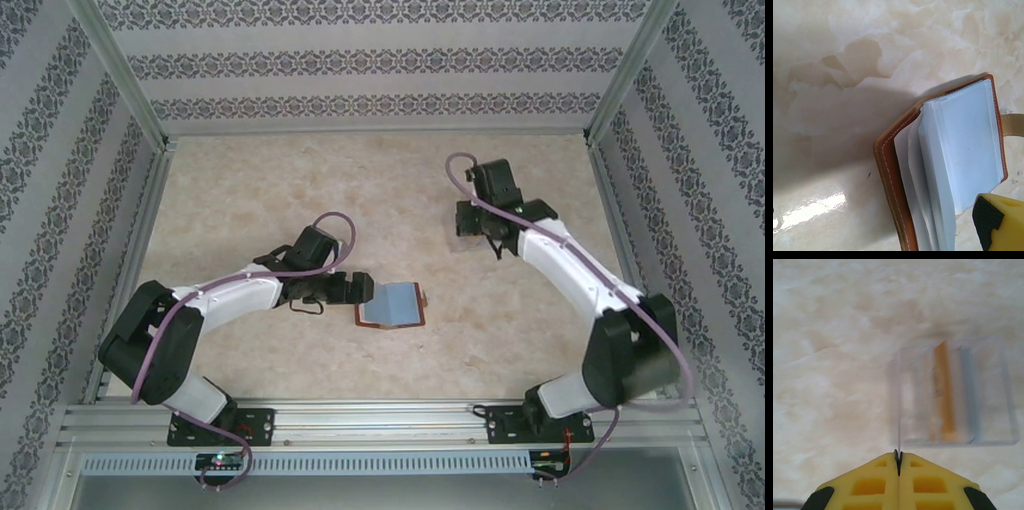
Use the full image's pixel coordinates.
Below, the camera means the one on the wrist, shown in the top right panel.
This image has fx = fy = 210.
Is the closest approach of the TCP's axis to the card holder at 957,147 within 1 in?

no

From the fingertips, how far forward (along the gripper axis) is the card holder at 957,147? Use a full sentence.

Along the tool axis, the card holder at 957,147 sits beyond the tool tip by 67 mm.

